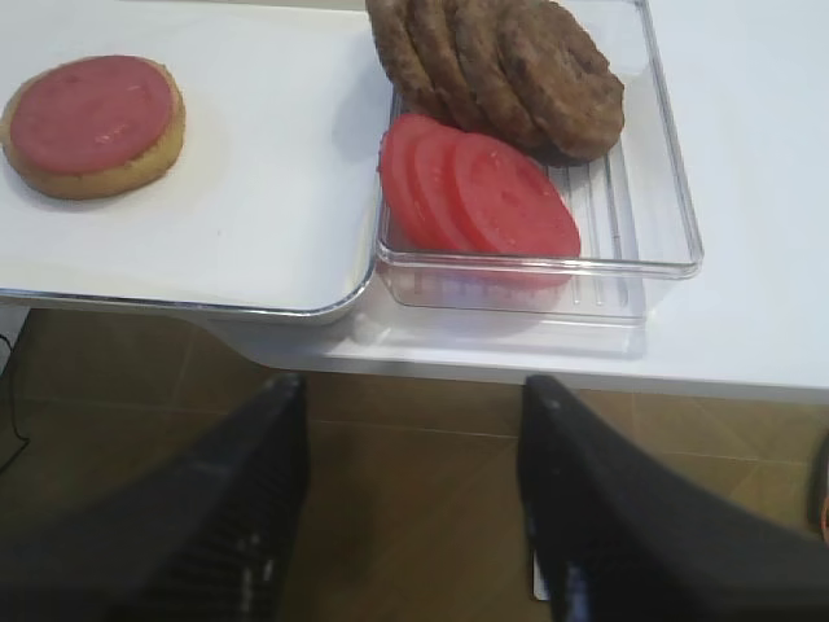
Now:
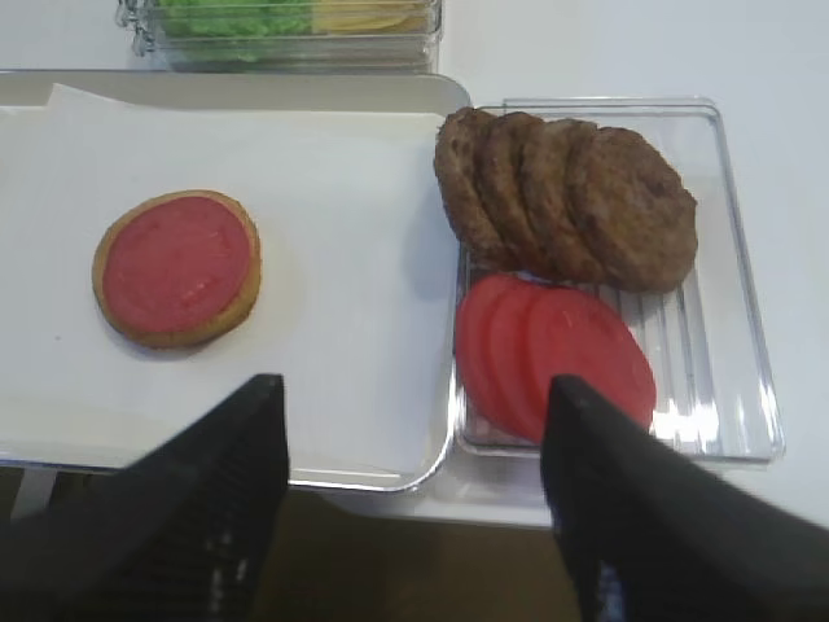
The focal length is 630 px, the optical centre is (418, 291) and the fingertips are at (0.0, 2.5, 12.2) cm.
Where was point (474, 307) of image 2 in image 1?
[401, 133]
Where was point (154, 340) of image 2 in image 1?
[62, 185]
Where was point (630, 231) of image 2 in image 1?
[558, 84]
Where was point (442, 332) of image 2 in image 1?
[369, 192]
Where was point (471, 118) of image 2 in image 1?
out of view
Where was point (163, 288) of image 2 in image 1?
[76, 131]
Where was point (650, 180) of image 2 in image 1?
[580, 56]
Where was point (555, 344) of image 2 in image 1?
[481, 175]
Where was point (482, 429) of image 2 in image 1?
[405, 244]
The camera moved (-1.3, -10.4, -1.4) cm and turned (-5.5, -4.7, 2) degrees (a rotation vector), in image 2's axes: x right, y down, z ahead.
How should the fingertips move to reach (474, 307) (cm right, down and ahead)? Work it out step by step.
Match in image 1: (401, 133)
Lens distortion: small
With the camera's turn undone = (401, 133) rotated by (5.5, 4.7, -2) degrees = (446, 67)
Disparity in y = 67 − 307 = -240 px
Pixels from centre = 67 − 291 = -224 px
Depth = (focal length × move down − pixels from centre × move ahead) / disparity = (630 × (-10.4) − (-224) × (-1.4)) / (-240) = (-6552 − 313.6) / (-240) = -6865.6 / (-240) = 28.6 cm
Right of the camera = (x − centre x) × depth / focal length = (474 − 418) × 28.6 / 630 = 2.5 cm
Down from the camera = (y − centre y) × depth / focal length = (307 − 291) × 28.6 / 630 = 0.7 cm
From the fingertips = (right, down, depth) − fingertips = (2.5, 0.7, 28.6) − (0.0, 2.5, 12.2) = (2.5, -1.8, 16.4) cm
Between the fingers? no
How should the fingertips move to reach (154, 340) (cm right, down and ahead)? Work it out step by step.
Match in image 1: (62, 185)
Lens distortion: small
With the camera's turn undone = (62, 185) rotated by (5.5, 4.7, -2) degrees = (117, 139)
Disparity in y = 139 − 340 = -201 px
Pixels from centre = 139 − 291 = -152 px
Depth = (focal length × move down − pixels from centre × move ahead) / disparity = (630 × (-10.4) − (-152) × (-1.4)) / (-201) = (-6552 − 212.8) / (-201) = -6764.8 / (-201) = 33.7 cm
Right of the camera ≈ -13.9 cm
Down from the camera ≈ 2.6 cm
From the fingertips = (right, down, depth) − fingertips = (-13.9, 2.6, 33.7) − (0.0, 2.5, 12.2) = (-13.9, 0.1, 21.5) cm
Between the fingers? no
